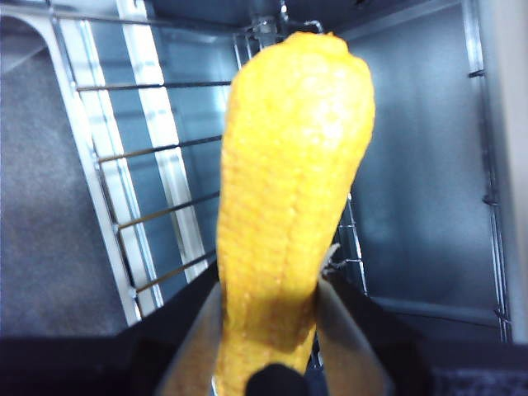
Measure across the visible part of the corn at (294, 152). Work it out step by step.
Physical size ≈ 9.0 cm
Edge pixels: (264, 366), (312, 34)
Size in the image = √((312 - 264)² + (366 - 34)²) = 335 px
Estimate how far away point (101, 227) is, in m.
0.201
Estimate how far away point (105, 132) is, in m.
0.205
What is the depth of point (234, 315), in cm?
9.0
